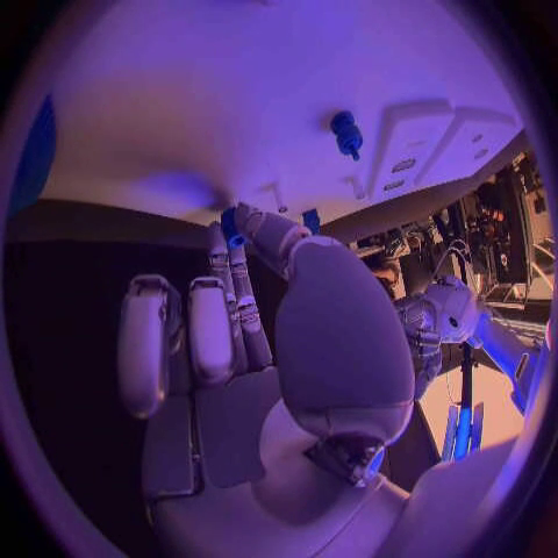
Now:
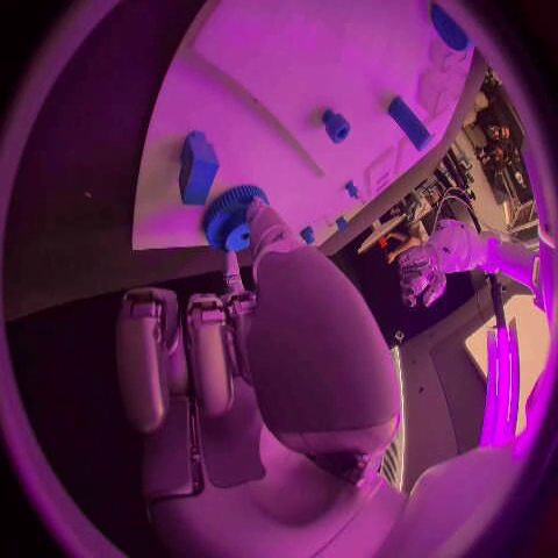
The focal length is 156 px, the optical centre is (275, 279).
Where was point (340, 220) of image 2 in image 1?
[309, 213]
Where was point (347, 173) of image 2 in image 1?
[342, 61]
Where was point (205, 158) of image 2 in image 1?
moved
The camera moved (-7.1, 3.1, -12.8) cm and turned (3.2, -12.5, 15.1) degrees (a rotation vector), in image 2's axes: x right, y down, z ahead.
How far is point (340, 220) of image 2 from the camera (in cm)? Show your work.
In image 1: (309, 213)
Lens distortion: too large to triangulate
Estimated depth ≈ 29.3 cm
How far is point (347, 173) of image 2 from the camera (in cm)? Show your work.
In image 1: (342, 61)
Lens distortion: too large to triangulate
Estimated depth ≈ 16.0 cm
